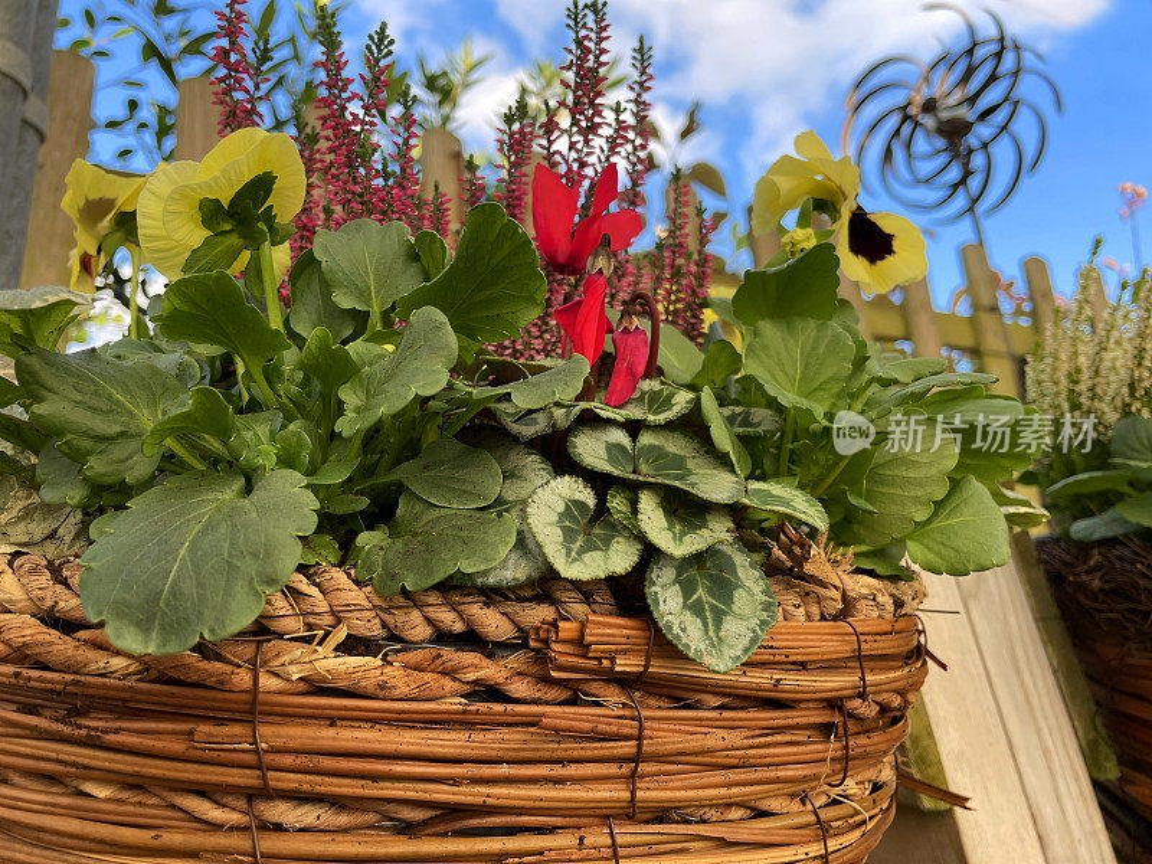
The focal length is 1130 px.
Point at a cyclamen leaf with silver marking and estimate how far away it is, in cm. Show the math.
Pixel: (655, 460)
Edges: (569, 437), (743, 484)
Size in the image = sqrt((743 - 569)^2 + (484 - 437)^2) = 180 px
True size ≈ 4.3 cm
Distance = focal length * true size / size in the image = 1130 * 4.3 / 180 = 27.0 cm
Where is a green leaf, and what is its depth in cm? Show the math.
Pixel: (195, 558)
Edges: (88, 615), (313, 497)
Size in the image = sqrt((313 - 88)^2 + (615 - 497)^2) = 254 px
True size ≈ 5.0 cm
Distance = focal length * true size / size in the image = 1130 * 5.0 / 254 = 22.2 cm
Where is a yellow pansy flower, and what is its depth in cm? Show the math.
Pixel: (851, 226)
Edges: (774, 163), (919, 278)
Size in the image = sqrt((919 - 774)^2 + (278 - 163)^2) = 185 px
True size ≈ 5.9 cm
Distance = focal length * true size / size in the image = 1130 * 5.9 / 185 = 36.0 cm
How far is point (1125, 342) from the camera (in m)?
0.543
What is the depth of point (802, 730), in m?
0.272
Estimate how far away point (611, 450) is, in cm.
26.9
